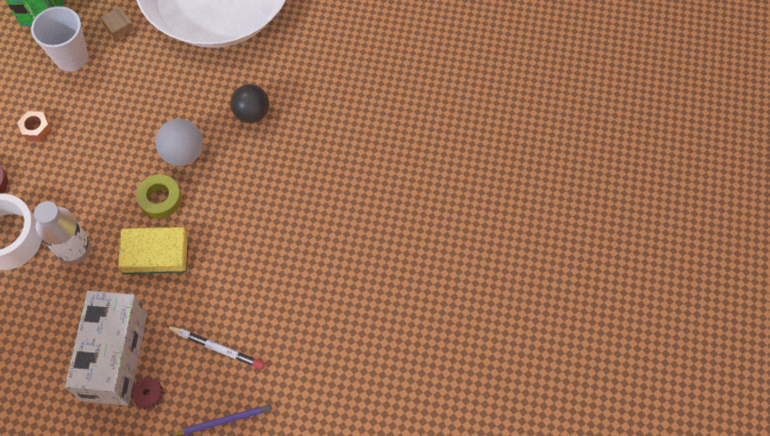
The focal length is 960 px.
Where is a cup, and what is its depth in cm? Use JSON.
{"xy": [58, 32], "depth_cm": 144.5}
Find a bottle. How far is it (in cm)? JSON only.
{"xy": [62, 233], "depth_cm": 124.9}
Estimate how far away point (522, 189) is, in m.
1.38
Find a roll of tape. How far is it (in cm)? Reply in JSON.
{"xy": [153, 186], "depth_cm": 136.3}
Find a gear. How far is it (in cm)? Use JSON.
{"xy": [143, 389], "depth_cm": 124.4}
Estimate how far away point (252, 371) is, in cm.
126.8
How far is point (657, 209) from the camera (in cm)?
136.7
